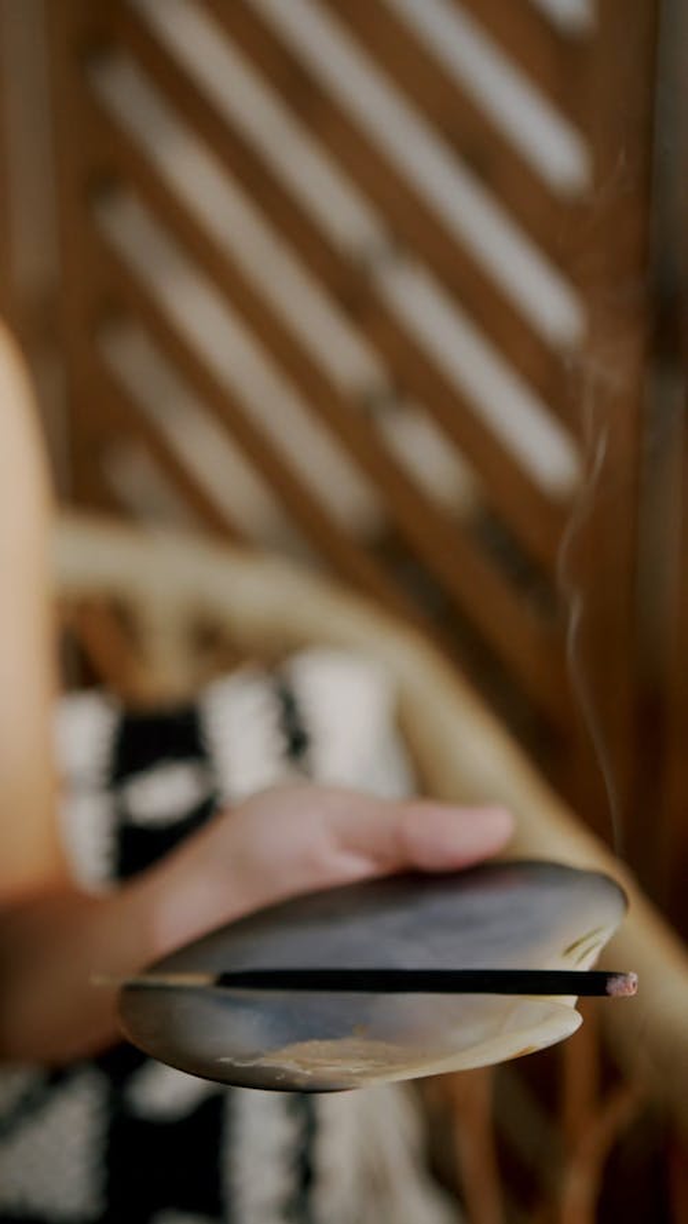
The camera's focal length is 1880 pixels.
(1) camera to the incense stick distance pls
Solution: ~20.9 inches.
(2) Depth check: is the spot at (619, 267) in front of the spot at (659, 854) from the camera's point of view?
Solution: Yep.
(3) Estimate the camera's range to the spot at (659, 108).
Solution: ~19.7 inches.
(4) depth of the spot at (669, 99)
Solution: ~19.7 inches.
